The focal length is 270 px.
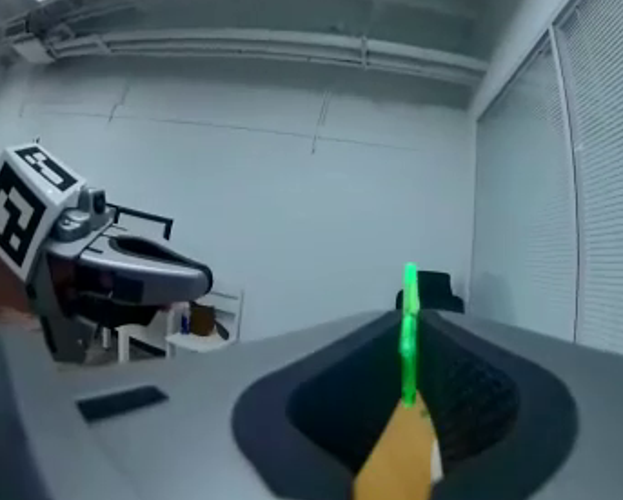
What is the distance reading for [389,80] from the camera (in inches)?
82.81

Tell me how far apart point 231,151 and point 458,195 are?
2008 mm

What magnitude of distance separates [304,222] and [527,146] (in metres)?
1.70

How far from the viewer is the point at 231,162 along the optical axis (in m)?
2.42

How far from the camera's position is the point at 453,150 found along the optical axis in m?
1.97

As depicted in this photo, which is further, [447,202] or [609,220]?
[447,202]

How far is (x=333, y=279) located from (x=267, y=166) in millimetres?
1078

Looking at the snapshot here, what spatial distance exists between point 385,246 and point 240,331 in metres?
1.36

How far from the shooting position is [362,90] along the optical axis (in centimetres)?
215.9

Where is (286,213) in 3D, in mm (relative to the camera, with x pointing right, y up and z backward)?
(-210, 287, -2292)

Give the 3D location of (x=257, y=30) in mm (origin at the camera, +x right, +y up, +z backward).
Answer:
(-555, 1662, -1801)

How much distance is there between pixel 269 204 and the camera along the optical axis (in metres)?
2.32

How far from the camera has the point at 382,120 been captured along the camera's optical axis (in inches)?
83.15

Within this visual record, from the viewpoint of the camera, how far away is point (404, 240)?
6.802ft

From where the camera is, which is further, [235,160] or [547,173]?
[235,160]

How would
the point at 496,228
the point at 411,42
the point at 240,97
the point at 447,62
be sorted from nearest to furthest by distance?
the point at 496,228 → the point at 447,62 → the point at 411,42 → the point at 240,97

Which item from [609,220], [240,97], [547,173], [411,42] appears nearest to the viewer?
[609,220]

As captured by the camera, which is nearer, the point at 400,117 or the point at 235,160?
the point at 400,117

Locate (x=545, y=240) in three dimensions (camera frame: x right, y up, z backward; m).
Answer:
(0.927, -0.017, -0.857)

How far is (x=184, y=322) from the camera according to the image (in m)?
2.17

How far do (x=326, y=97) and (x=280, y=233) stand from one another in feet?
4.13

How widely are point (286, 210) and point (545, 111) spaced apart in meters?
1.95

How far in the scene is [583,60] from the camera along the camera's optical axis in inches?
19.80
